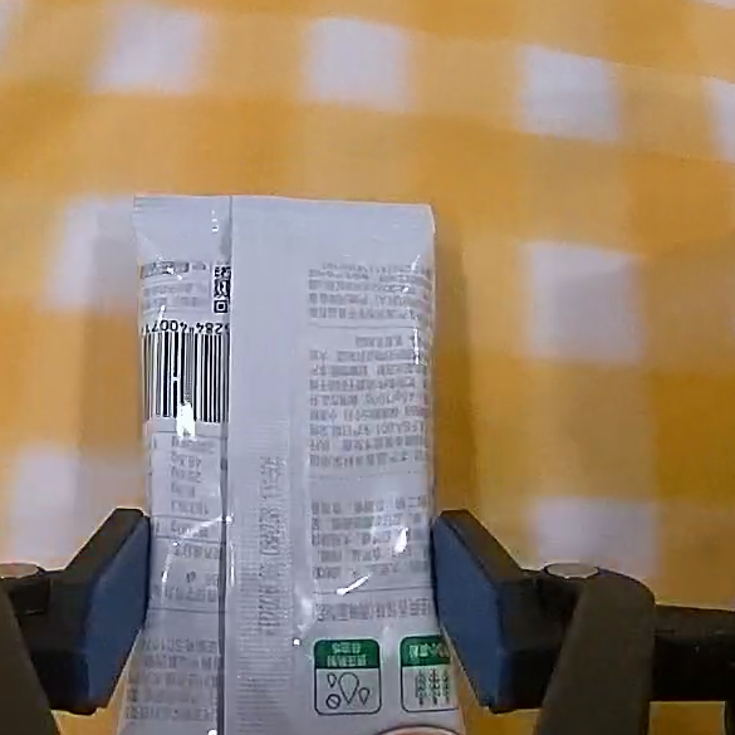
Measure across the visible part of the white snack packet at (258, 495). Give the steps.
True span ≈ 4.6 cm
Endpoints: (146, 495), (434, 495)
Span in the image = 434 - 146 = 288 px
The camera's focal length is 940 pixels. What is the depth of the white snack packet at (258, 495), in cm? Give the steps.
Depth = focal length · true span / span in the image = 940 · 4.6 / 288 = 15.0 cm
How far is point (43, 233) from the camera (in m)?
0.206
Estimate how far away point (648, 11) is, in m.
0.251
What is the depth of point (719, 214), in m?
0.219
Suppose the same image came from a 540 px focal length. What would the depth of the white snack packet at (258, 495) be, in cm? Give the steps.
Depth = focal length · true span / span in the image = 540 · 4.6 / 288 = 8.6 cm
